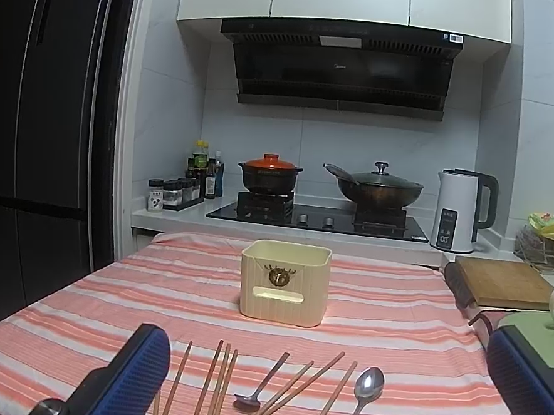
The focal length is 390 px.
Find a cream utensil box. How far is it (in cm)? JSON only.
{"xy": [284, 288], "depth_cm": 70.5}
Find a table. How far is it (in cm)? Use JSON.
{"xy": [396, 298], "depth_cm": 87.7}
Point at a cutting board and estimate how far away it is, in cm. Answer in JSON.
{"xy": [502, 283], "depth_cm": 80.4}
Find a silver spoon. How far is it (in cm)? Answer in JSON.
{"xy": [358, 409], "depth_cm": 47.8}
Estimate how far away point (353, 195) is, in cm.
138.1
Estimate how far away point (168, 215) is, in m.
1.25
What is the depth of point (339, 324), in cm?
73.3
